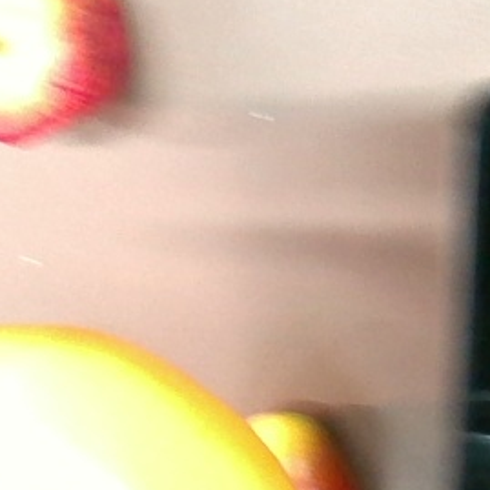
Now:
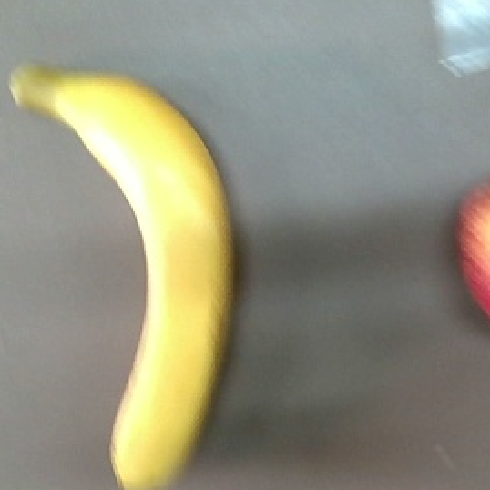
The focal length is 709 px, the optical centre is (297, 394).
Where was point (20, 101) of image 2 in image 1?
out of view
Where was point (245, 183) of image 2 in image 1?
out of view
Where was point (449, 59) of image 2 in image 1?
out of view
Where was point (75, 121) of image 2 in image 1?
out of view
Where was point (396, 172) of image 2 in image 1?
out of view
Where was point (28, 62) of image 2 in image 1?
out of view
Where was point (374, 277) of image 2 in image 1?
out of view
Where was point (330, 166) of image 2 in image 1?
out of view
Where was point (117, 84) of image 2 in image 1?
out of view
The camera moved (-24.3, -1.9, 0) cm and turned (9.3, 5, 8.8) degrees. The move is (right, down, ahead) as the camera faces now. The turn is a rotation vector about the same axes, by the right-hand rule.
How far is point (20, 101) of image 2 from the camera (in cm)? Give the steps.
Match in image 1: out of view, so can't triangulate
Estimated depth ≈ 29.8 cm
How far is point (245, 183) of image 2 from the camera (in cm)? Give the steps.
Match in image 1: out of view, so can't triangulate
Estimated depth ≈ 30.7 cm
